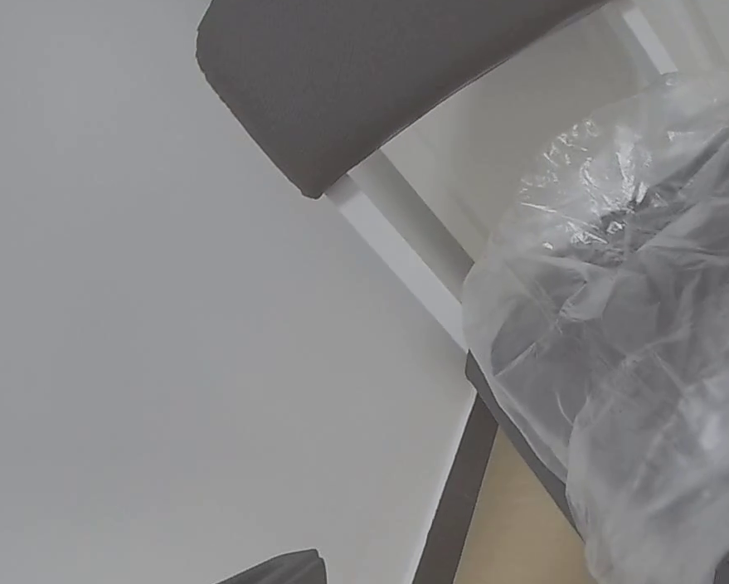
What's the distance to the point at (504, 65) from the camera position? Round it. Roughly 0.50 m.
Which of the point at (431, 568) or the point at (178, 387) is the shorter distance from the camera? The point at (178, 387).
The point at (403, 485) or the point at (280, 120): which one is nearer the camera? The point at (280, 120).
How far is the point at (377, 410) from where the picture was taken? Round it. Roughly 0.76 m.
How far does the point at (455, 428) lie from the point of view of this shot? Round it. Roughly 0.84 m.
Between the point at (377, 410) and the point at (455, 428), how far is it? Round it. Roughly 0.19 m.
